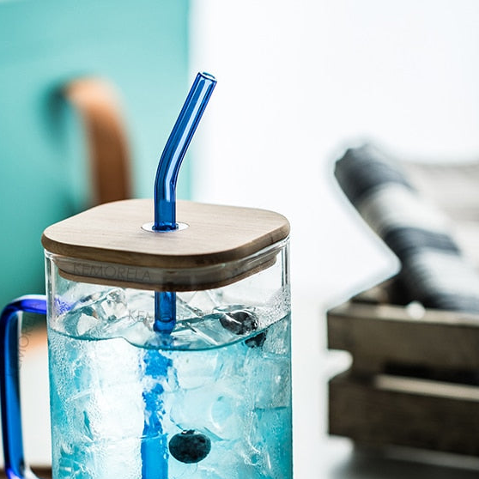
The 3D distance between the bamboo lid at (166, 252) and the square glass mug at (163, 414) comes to 6 cm.
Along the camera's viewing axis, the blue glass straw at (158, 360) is 64 cm out.
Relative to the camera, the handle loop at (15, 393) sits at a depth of 72 cm.
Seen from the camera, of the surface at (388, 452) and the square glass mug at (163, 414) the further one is the surface at (388, 452).
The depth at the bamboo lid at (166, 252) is 62 cm.
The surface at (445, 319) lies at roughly 84 cm from the camera.
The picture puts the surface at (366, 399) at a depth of 86 cm.
